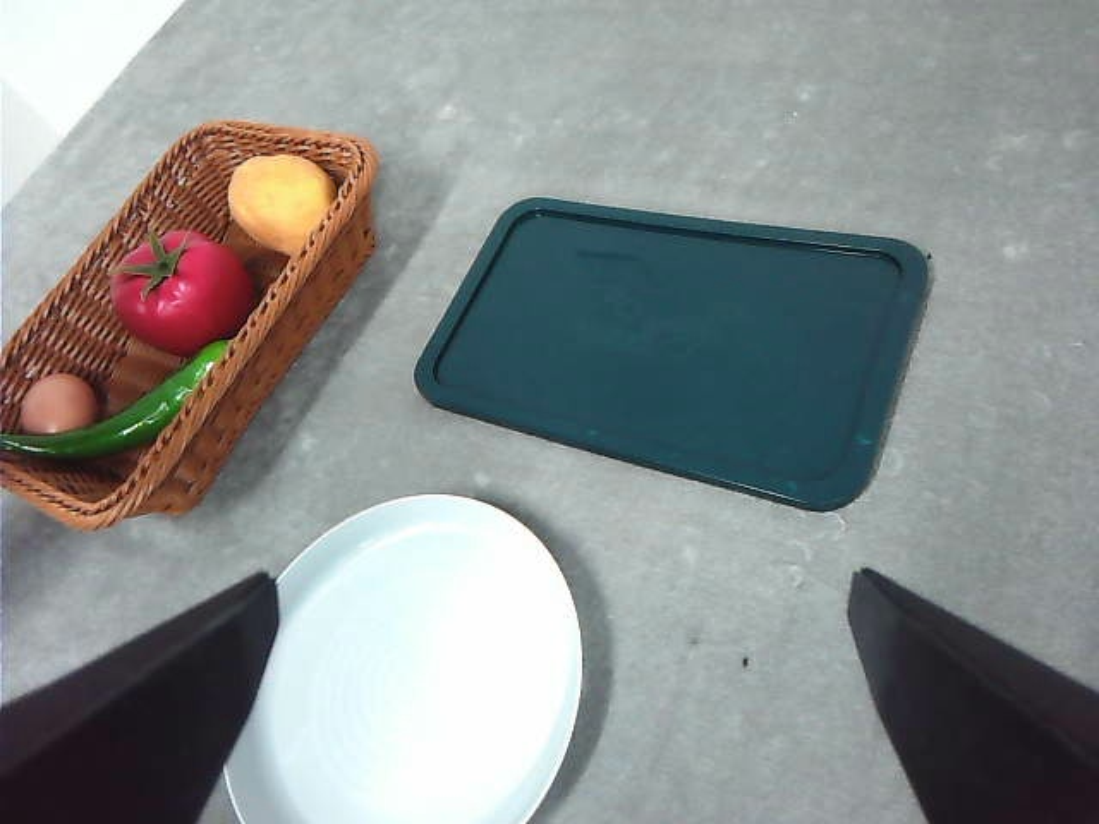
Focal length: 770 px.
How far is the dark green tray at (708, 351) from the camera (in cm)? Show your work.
Real span ≈ 26.6 cm
Edge pixels: (469, 273), (896, 386)
Apparent span = √((896 − 469)² + (386 − 273)²) = 442 px
Depth = focal length × real span / apparent span = 770 × 26.6 / 442 = 46.3 cm
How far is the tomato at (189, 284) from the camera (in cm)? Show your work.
Real span ≈ 7.8 cm
Edge pixels: (138, 336), (227, 248)
Apparent span = √((227 − 138)² + (336 − 248)²) = 125 px
Depth = focal length × real span / apparent span = 770 × 7.8 / 125 = 48.0 cm
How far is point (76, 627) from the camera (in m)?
0.462
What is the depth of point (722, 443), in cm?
39.4
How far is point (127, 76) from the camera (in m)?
0.796
